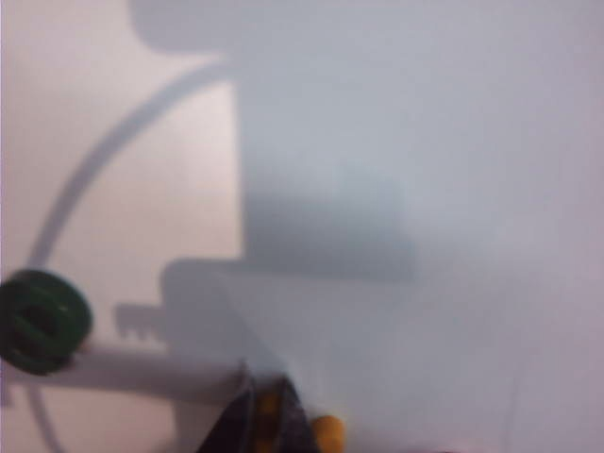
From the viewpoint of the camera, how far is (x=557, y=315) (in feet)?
0.300

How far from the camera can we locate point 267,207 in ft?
0.285

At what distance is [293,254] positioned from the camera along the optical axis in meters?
0.090

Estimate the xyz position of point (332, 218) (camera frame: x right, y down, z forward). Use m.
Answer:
(0.005, -0.001, 0.087)

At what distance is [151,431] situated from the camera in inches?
4.28

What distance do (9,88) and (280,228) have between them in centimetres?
5.8

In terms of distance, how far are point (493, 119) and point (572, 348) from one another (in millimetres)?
54

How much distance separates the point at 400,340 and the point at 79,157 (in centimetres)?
7.7

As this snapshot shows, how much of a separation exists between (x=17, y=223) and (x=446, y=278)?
0.091 meters

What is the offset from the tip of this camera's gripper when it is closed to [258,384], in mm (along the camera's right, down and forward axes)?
(-3, 1, 6)

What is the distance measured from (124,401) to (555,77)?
11.6cm

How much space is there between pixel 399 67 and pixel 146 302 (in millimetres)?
72

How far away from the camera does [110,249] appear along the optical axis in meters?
0.092

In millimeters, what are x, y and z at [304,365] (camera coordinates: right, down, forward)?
(-1, 32, 99)

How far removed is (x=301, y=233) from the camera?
0.088 metres

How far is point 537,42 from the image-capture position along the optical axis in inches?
2.92

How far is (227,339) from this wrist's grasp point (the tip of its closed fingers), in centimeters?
1.5

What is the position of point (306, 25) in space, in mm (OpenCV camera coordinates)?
(0, -35, 75)

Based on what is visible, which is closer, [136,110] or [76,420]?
[136,110]

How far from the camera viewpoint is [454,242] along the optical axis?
0.286 feet

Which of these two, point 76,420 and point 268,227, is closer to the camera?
point 268,227

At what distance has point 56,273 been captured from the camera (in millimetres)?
94

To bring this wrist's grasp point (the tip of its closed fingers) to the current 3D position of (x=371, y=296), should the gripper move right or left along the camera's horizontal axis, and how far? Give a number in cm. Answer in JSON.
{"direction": "right", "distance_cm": 2.3}

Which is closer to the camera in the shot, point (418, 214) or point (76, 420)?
point (418, 214)
